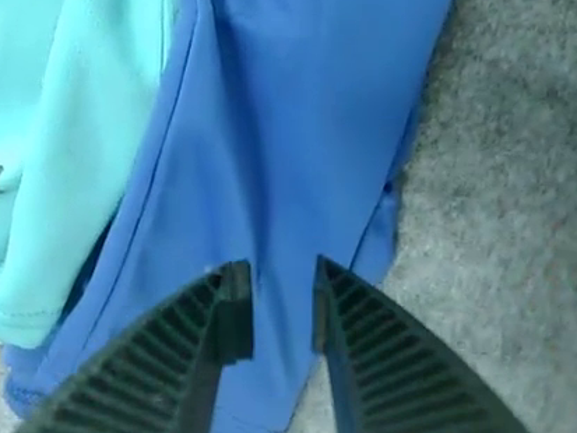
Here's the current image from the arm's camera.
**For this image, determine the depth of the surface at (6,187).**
0.187m.

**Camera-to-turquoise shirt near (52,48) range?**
0.166m.

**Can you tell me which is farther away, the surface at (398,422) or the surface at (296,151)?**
The surface at (296,151).

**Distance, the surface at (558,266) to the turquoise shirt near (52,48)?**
0.196m.

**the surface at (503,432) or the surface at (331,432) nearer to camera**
The surface at (503,432).

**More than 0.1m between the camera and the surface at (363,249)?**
Yes.

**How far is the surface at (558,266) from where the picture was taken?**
0.246m.

